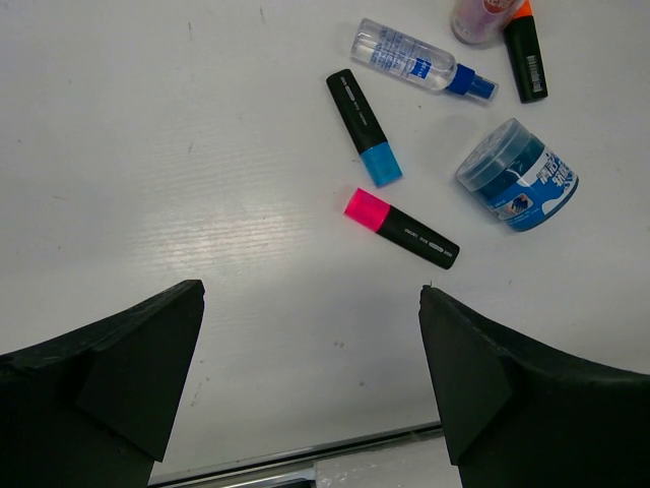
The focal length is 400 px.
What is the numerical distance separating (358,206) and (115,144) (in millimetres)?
212

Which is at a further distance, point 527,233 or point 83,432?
point 527,233

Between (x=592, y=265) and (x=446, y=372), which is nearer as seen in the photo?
(x=446, y=372)

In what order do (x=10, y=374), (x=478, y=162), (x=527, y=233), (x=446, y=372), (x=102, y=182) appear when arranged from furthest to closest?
(x=527, y=233), (x=102, y=182), (x=478, y=162), (x=446, y=372), (x=10, y=374)

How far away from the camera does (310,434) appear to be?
0.344 m

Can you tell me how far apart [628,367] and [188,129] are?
1.488 feet

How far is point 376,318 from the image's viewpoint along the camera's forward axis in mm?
350

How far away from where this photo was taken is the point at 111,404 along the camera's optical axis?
0.088 metres

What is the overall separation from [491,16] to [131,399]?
0.365 metres

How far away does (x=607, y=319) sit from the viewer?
0.367 m

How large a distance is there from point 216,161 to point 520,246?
28.2 centimetres

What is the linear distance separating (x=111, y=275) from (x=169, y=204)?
7.6 cm

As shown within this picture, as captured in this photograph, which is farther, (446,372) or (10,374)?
(446,372)

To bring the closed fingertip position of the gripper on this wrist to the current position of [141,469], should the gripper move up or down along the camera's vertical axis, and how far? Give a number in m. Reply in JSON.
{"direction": "down", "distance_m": 0.041}

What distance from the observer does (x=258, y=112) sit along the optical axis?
346 millimetres

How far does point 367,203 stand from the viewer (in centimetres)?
33.6

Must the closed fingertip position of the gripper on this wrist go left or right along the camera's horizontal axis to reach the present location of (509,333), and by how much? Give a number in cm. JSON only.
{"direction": "right", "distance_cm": 5.0}

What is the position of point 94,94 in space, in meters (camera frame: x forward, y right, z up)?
(0.335, -0.195, 0.130)

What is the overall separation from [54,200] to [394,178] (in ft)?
0.951

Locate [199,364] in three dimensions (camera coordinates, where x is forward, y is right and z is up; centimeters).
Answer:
(33.8, -10.7, -9.9)

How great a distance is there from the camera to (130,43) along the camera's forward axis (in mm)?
338

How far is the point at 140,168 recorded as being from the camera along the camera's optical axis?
337 millimetres

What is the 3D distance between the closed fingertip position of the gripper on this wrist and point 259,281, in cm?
20.0

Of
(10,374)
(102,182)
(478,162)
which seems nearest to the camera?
(10,374)

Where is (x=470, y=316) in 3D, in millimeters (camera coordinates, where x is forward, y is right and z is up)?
(108, 39, -19)

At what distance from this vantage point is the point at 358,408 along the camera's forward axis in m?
0.348

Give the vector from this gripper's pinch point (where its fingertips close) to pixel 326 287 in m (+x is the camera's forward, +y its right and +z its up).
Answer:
(0.198, 0.007, -0.018)
